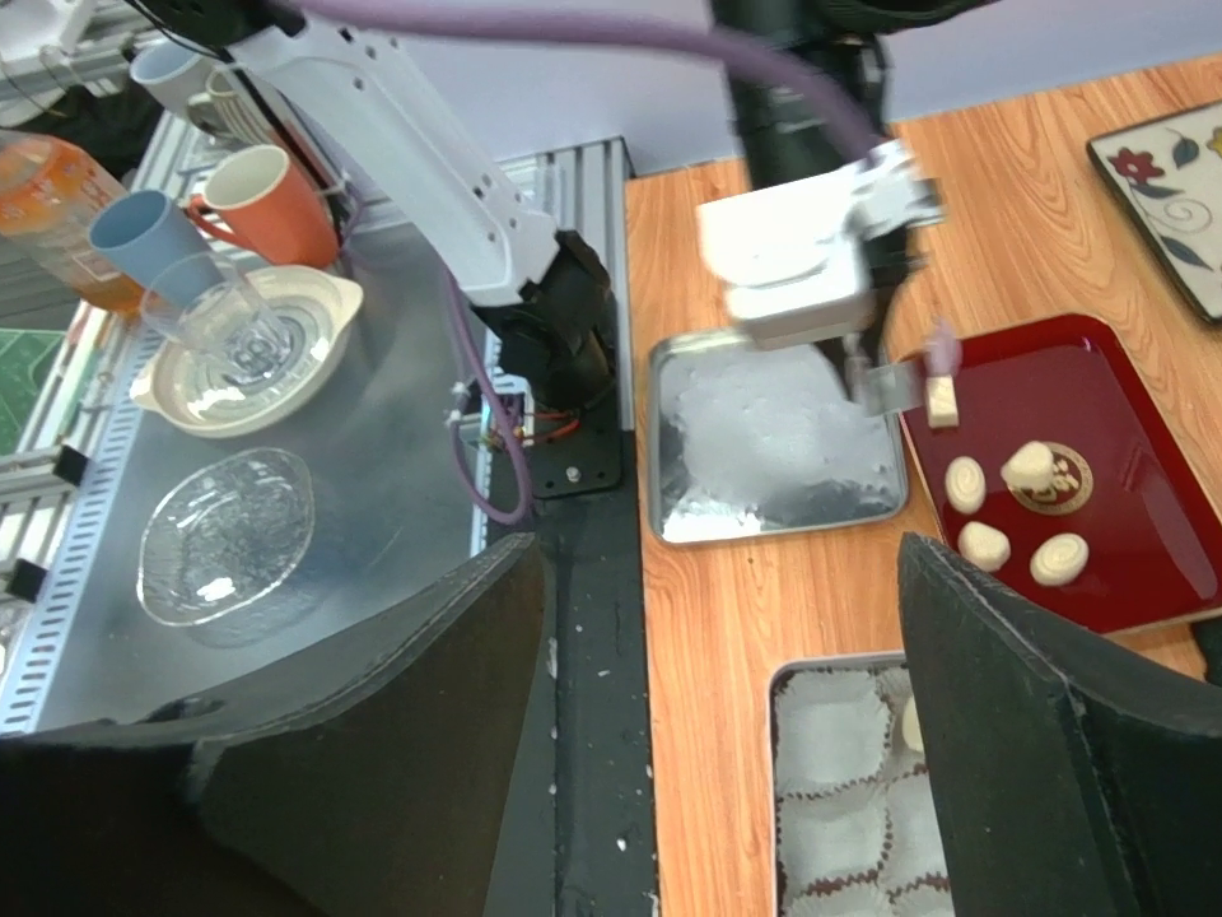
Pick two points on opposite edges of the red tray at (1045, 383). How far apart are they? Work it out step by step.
Real span ≈ 23.6 cm
Opposite edges: (973, 337), (1140, 629)
Span in pixels = √((1140 - 973)² + (629 - 337)²) = 336 px
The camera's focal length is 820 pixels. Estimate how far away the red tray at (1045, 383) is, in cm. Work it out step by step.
Depth = focal length · real span / span in pixels = 820 · 23.6 / 336 = 57.6 cm
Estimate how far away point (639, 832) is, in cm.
48.9
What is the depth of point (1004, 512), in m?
0.549
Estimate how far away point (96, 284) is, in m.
0.775
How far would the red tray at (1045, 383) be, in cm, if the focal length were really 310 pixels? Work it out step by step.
Depth = focal length · real span / span in pixels = 310 · 23.6 / 336 = 21.8 cm
